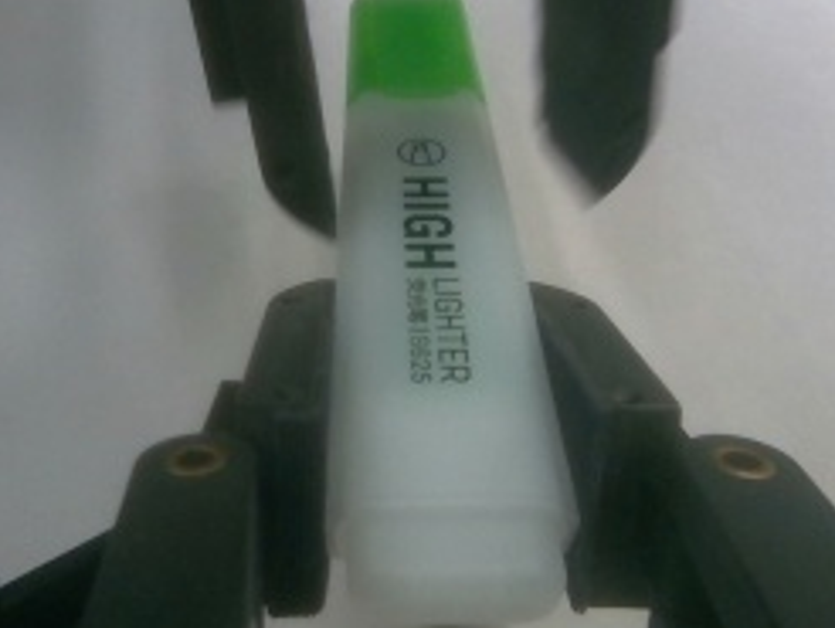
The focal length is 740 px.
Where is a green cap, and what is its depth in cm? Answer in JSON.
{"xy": [409, 52], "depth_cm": 11.4}
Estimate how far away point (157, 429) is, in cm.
14.1
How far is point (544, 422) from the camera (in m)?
0.072
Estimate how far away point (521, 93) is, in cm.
19.6
